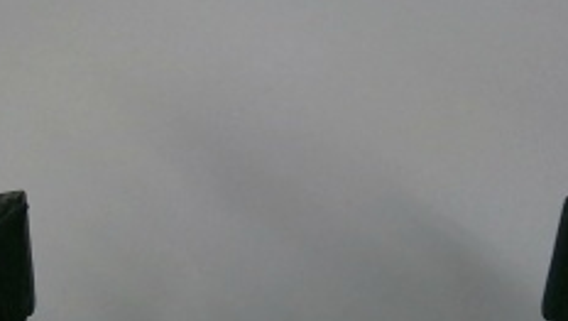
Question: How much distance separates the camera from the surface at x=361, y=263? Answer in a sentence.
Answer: Measured from the camera, the surface at x=361, y=263 is 0.151 meters away.

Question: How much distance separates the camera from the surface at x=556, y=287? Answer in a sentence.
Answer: Measured from the camera, the surface at x=556, y=287 is 0.093 meters away.

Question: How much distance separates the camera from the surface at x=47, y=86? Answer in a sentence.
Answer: Measured from the camera, the surface at x=47, y=86 is 0.187 meters away.

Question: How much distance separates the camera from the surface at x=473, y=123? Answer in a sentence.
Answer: Measured from the camera, the surface at x=473, y=123 is 0.182 meters away.

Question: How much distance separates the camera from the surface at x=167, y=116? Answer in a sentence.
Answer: Measured from the camera, the surface at x=167, y=116 is 0.180 meters away.

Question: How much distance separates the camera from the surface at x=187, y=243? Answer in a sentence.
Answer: Measured from the camera, the surface at x=187, y=243 is 0.153 meters away.

